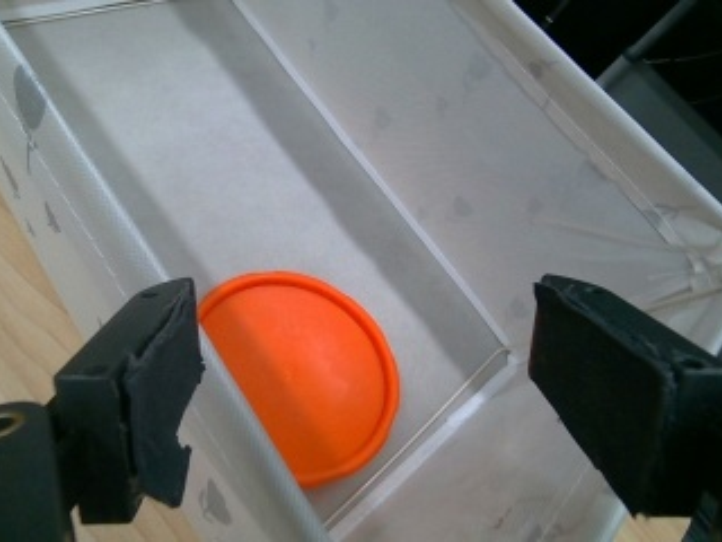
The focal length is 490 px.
less depth (the fabric box located at 569,193 vs the spot at pixel 423,235): The fabric box located at 569,193.
spatial distance the fabric box located at 569,193 to the spot at pixel 136,344: 0.32 m.
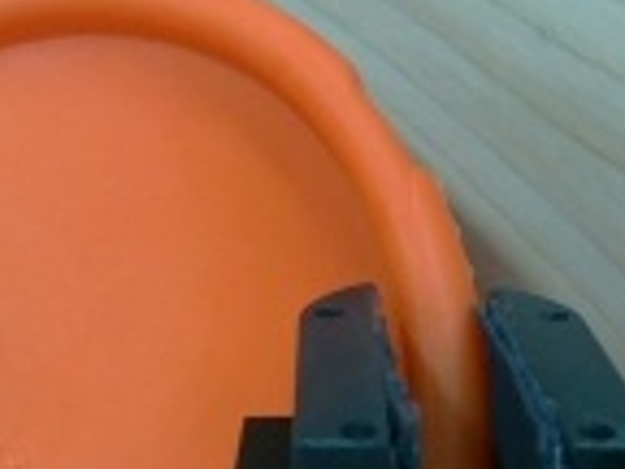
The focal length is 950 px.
less depth (the spot at pixel 570,32 vs the spot at pixel 470,379): The spot at pixel 470,379.
spatial distance the spot at pixel 475,206 to the spot at pixel 531,232: 0.01 m.
